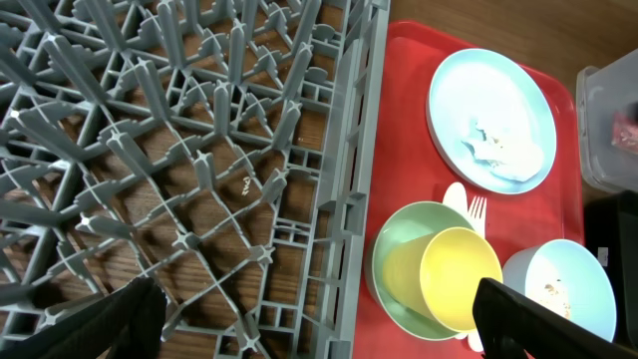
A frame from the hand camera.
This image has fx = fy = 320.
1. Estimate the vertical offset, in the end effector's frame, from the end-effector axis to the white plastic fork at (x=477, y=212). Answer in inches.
Down by 4.7 inches
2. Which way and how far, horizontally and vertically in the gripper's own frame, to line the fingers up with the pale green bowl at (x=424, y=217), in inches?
Right by 4.0 inches, down by 3.8 inches
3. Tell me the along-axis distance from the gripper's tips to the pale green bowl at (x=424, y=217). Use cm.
19.2 centimeters
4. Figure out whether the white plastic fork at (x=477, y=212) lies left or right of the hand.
Right
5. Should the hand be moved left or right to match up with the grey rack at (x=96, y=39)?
Left
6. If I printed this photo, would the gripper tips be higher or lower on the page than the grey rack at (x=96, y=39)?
Lower
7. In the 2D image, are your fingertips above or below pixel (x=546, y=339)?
Above
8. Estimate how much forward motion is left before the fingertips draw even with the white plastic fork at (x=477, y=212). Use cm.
23.7 centimeters
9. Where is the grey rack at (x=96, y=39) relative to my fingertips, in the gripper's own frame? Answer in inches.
Left by 7.6 inches, up by 2.4 inches, forward by 9.1 inches
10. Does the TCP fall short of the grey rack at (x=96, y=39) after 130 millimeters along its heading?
Yes
